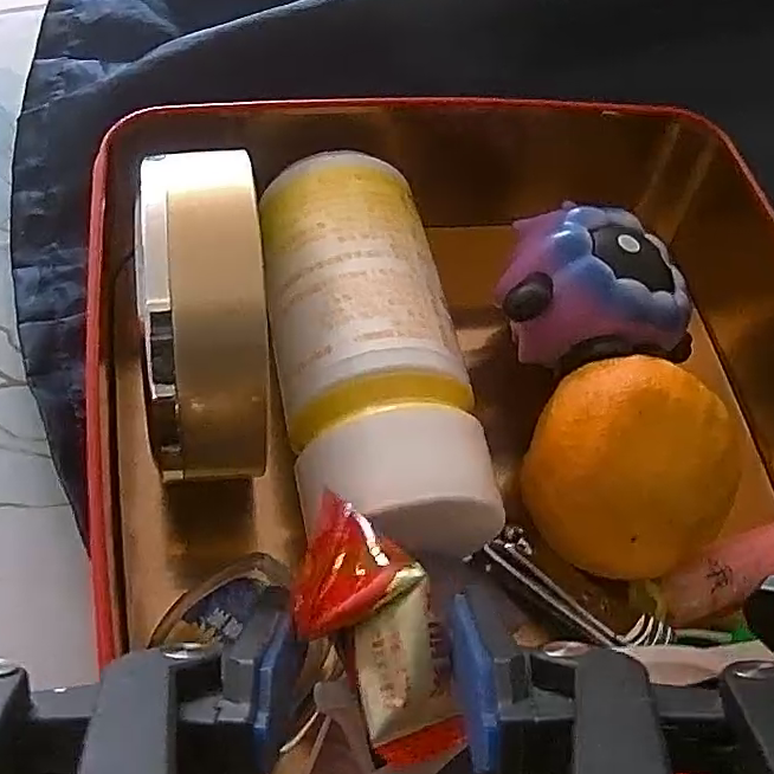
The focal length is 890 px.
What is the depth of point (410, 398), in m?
0.19
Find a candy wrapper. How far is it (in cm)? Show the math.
Position in the image: (361, 593)
Edge pixels: (314, 528), (453, 745)
Size in pixels = sqrt((453 - 314)^2 + (745 - 528)^2) = 258 px
Actual size ≈ 4.7 cm
Depth = focal length * actual size / size in pixels = 890 * 4.7 / 258 = 16.2 cm
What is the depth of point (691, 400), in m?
0.19
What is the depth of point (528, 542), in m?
0.21
